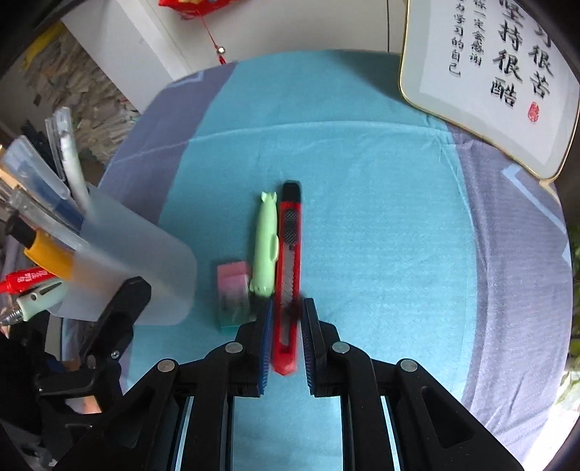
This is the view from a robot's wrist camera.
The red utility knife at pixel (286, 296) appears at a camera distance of thirteen centimetres.
